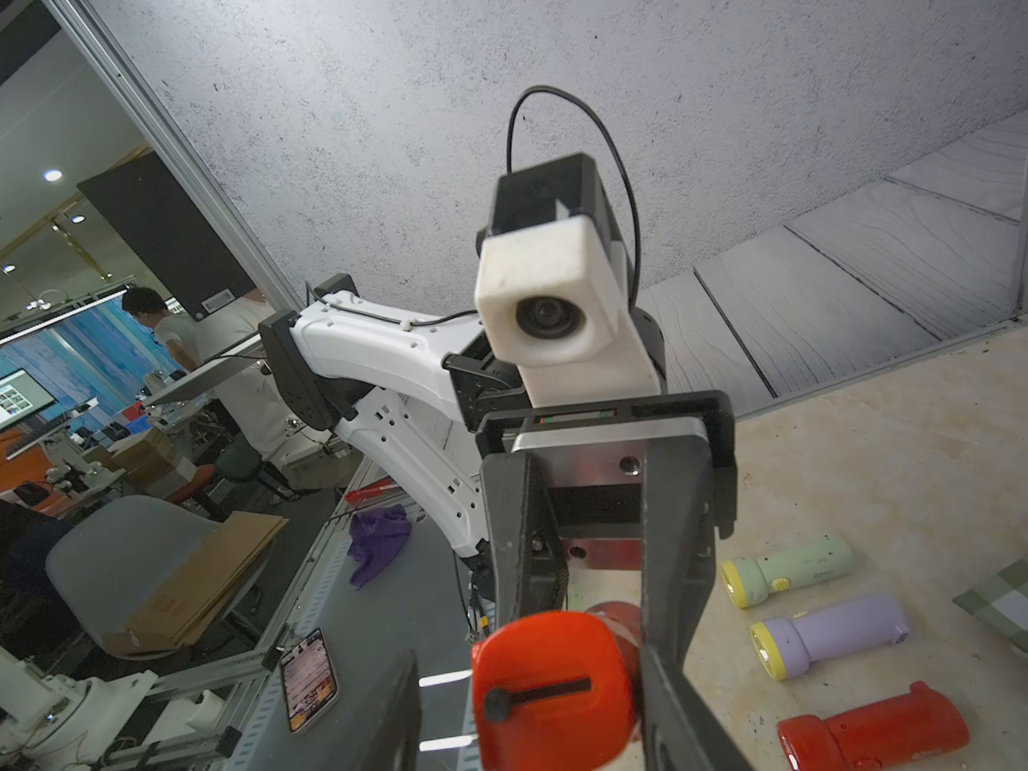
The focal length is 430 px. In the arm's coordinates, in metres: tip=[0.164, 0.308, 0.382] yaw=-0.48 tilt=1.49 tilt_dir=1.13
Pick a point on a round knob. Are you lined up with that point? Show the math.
Round knob: pixel (499, 705)
Where the gripper would land, going straight down: (534, 657)
Offset right in the picture ≈ -0.010 m
Offset up in the picture ≈ -0.006 m
Picture right, in the arm's axes = (cos(yaw), sin(yaw)) = (cos(-0.48), sin(-0.48)) = (0.887, -0.462)
Picture up, in the arm's axes = (-sin(yaw), cos(yaw)) = (0.462, 0.887)
Move = offset right · picture right + offset up · picture up = -0.010 · (0.887, -0.462) + (-0.006) · (0.462, 0.887) = (-0.012, -0.001) m
New position = tip + move = (0.164, 0.308) + (-0.012, -0.001) = (0.152, 0.307) m
Length of the move = √((-0.012)² + (-0.001)²) = 0.012 m
Lined up (within 0.02 m)? 0.012 < 0.02, so yes
